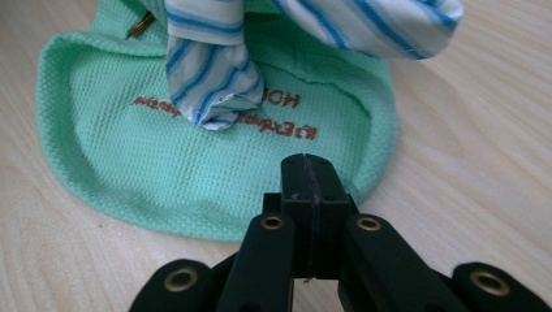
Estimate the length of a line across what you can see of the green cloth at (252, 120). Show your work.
Physical span: about 17.3 cm
Endpoints: (38, 118), (396, 122)
Span in pixels = sqrt((396 - 38)^2 + (122 - 118)^2) = 358 px
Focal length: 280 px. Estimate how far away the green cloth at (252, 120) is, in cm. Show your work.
Depth = focal length * physical span / span in pixels = 280 * 17.3 / 358 = 13.5 cm
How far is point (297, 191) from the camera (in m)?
0.08
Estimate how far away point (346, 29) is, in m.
0.09
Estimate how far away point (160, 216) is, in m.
0.12
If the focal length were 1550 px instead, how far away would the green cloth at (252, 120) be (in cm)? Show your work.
Depth = focal length * physical span / span in pixels = 1550 * 17.3 / 358 = 74.9 cm
